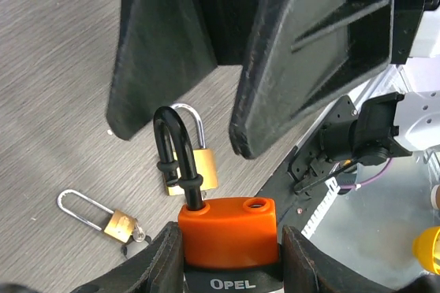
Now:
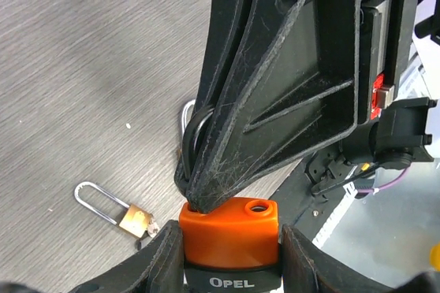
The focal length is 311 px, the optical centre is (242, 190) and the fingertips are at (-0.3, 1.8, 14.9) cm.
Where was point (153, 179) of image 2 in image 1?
[136, 184]
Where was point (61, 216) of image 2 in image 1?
[44, 224]
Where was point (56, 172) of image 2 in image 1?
[38, 181]
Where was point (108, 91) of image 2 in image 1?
[88, 98]
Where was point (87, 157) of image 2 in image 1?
[69, 164]
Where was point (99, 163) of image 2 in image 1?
[82, 170]
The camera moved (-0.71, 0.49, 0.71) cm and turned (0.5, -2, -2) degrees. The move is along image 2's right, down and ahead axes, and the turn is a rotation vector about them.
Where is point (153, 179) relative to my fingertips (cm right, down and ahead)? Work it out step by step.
Same point in image 1: (136, 184)
Lens distortion: small
With the camera's turn undone = (136, 184) rotated by (-0.5, 2, 2) degrees = (148, 183)
Parallax in x = 148 - 153 = -5 px, too small to triangulate
Estimated depth: about 34.9 cm
Right of the camera = (x - centre x) * depth / focal length = (153 - 242) * 34.9 / 311 = -10.0 cm
Down from the camera = (y - centre y) * depth / focal length = (179 - 190) * 34.9 / 311 = -1.2 cm
Offset = (right, down, depth) - fingertips = (-10.0, -1.2, 34.9) - (-0.3, 1.8, 14.9) = (-9.7, -3.0, 20.0) cm
Between the fingers? no
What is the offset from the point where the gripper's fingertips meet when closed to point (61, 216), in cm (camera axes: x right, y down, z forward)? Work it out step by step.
Same point in image 1: (44, 224)
Lens distortion: small
With the camera's turn undone = (44, 224) rotated by (-0.5, 2, 2) degrees = (58, 219)
Parallax in x = 58 - 61 = -3 px, too small to triangulate
Estimated depth: about 30.0 cm
Right of the camera: about -17.7 cm
Down from the camera: about 2.5 cm
Offset = (right, down, depth) - fingertips = (-17.7, 2.5, 30.0) - (-0.3, 1.8, 14.9) = (-17.4, 0.7, 15.1) cm
Between the fingers? no
